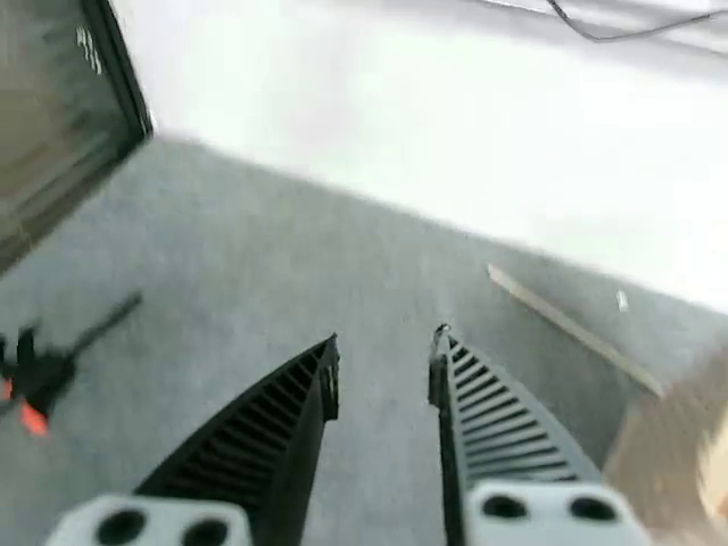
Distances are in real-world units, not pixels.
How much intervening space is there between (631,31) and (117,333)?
458 mm

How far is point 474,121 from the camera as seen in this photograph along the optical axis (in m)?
0.45

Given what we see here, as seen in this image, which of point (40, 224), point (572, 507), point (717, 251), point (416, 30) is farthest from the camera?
point (40, 224)

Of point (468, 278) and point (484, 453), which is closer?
point (484, 453)

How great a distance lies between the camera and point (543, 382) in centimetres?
42.7

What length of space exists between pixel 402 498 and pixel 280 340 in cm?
16.3

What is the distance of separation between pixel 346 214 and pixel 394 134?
10.2 centimetres

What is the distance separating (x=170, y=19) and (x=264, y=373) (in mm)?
348

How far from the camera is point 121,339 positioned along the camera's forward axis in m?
0.44

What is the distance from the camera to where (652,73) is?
364 mm

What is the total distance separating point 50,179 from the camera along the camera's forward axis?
1.740 feet

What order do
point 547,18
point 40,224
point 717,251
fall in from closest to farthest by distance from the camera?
point 547,18
point 717,251
point 40,224

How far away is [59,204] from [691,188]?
1.975 feet

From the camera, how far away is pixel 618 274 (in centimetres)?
50.8

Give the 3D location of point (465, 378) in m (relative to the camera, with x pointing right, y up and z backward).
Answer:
(0.021, -0.022, -0.108)

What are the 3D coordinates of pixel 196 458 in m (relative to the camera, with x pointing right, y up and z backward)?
(-0.029, -0.032, -0.088)

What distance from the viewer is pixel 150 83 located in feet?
1.87

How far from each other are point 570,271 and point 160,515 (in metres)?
0.49

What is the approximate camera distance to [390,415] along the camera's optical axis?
40.5 centimetres

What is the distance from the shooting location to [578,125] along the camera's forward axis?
0.41 meters

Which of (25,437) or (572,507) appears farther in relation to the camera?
(25,437)

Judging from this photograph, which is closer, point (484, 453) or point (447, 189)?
point (484, 453)

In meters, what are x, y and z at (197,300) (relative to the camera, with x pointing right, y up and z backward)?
(-0.152, -0.027, -0.472)
